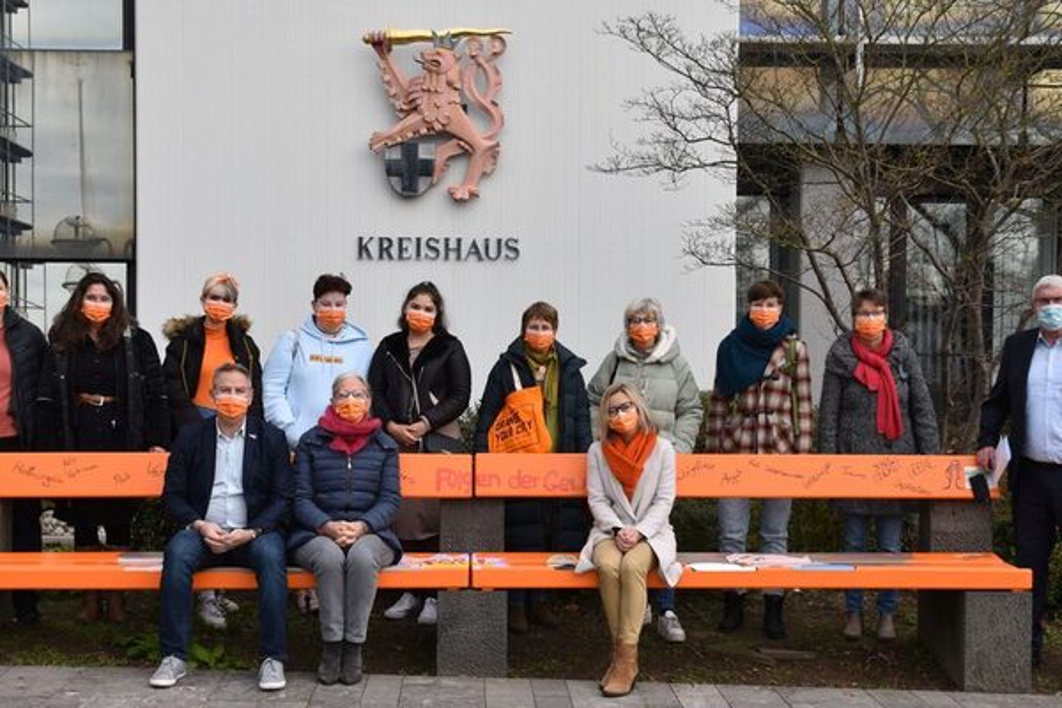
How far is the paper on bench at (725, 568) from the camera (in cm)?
532.8
